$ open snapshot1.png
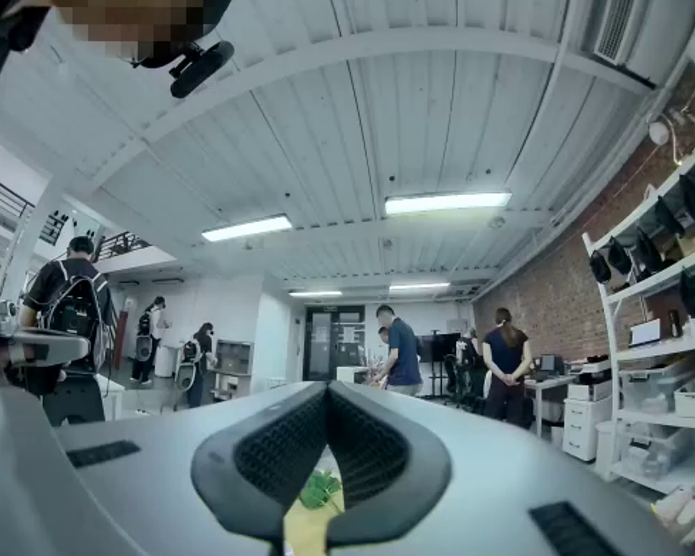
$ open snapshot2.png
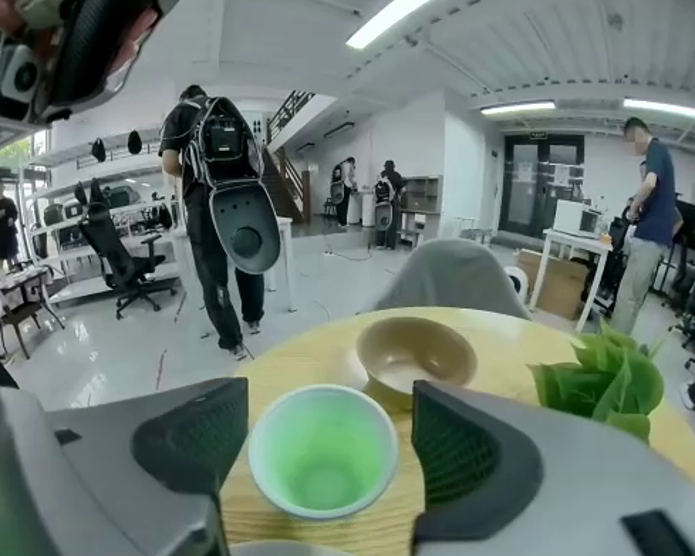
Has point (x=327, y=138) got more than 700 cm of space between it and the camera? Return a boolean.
false

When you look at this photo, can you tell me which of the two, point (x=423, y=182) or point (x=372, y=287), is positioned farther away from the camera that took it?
point (x=423, y=182)

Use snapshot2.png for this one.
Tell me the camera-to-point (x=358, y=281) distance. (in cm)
roughly 251 cm

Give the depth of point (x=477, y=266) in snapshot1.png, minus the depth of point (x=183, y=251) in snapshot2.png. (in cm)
303 cm

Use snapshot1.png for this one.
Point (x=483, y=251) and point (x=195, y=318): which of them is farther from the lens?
point (x=195, y=318)

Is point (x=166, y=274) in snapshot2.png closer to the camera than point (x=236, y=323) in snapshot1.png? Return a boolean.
true

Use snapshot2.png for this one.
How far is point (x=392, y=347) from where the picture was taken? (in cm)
roughly 27 cm

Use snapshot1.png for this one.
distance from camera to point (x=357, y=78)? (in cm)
roughly 120 cm

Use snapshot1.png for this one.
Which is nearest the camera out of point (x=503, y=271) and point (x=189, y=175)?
point (x=189, y=175)

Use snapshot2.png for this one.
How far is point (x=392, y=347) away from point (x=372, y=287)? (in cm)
roughly 208 cm

